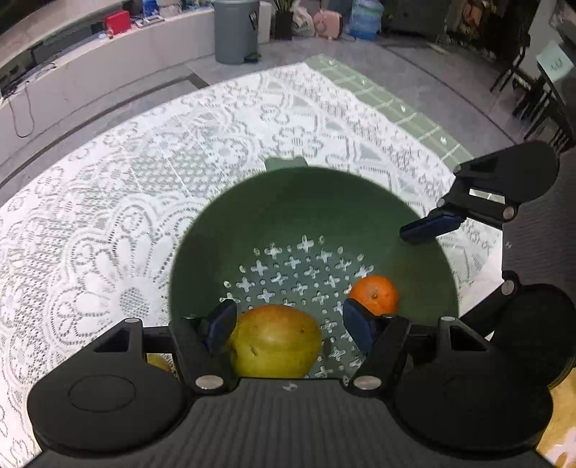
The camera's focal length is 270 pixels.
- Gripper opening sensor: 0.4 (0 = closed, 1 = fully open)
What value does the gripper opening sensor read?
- 0.4
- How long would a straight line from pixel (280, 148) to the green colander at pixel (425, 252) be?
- Roughly 22.2 centimeters.
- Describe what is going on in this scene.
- A black robot gripper is held over a dark green colander with fruit in it. The colander sits on a table covered with a white lacy-patterned cloth. Behind the table are a grey floor, a long white piece of furniture and a grey bin.
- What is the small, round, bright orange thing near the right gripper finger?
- An orange citrus fruit, like a mandarin.
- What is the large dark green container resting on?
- A table with a white patterned tablecloth.
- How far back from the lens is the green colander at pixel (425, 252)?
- Roughly 19.8 centimeters.
